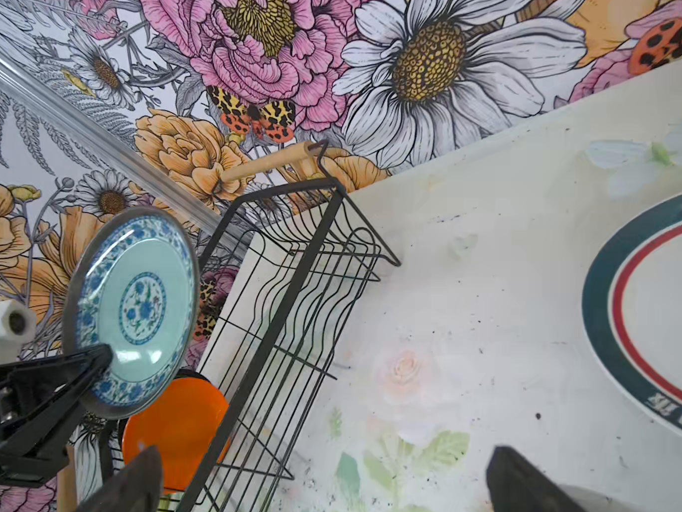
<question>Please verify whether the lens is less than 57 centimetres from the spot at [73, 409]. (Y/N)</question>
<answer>Y</answer>
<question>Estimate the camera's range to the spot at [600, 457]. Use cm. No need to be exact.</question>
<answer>Looks like 24 centimetres.</answer>
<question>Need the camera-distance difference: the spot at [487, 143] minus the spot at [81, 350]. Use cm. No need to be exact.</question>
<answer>Approximately 23 centimetres.</answer>
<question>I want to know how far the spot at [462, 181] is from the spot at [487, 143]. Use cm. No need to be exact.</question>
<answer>My estimate is 6 centimetres.</answer>
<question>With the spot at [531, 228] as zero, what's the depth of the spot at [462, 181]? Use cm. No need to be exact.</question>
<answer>Approximately 11 centimetres.</answer>
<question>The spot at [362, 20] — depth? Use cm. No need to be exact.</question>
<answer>About 42 centimetres from the camera.</answer>
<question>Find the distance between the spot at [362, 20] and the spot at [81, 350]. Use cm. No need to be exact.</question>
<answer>It comes to 44 centimetres.</answer>
